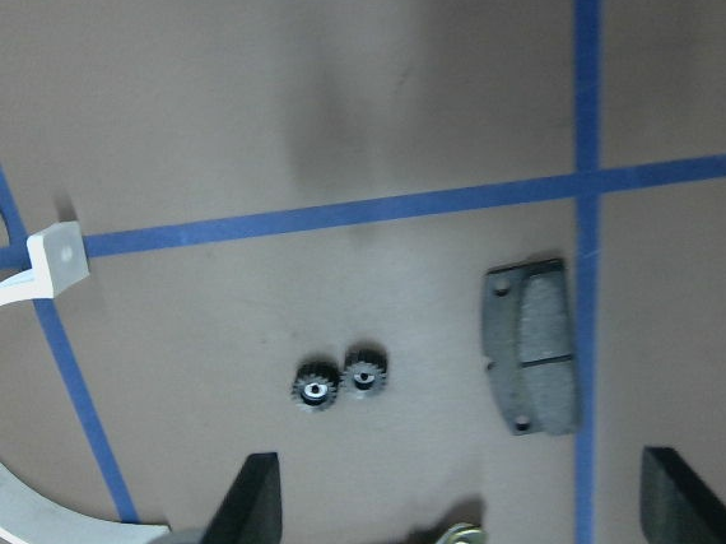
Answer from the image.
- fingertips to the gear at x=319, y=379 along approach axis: 111 mm
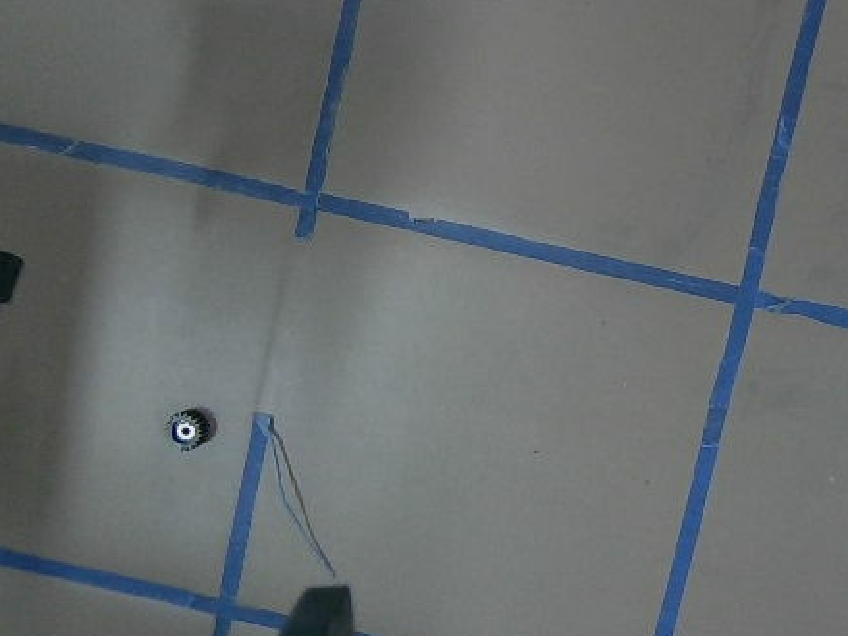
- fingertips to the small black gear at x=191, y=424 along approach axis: 338 mm
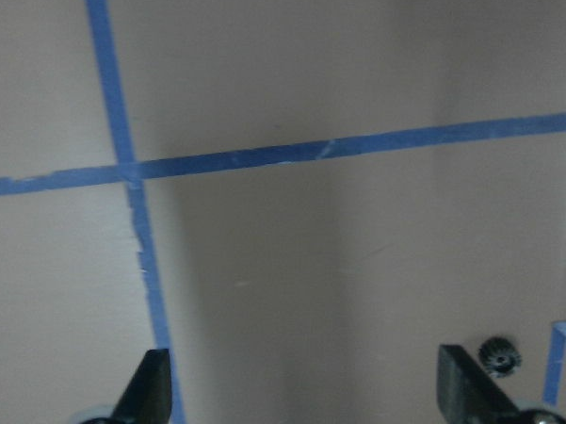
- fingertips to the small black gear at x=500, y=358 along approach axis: 120 mm
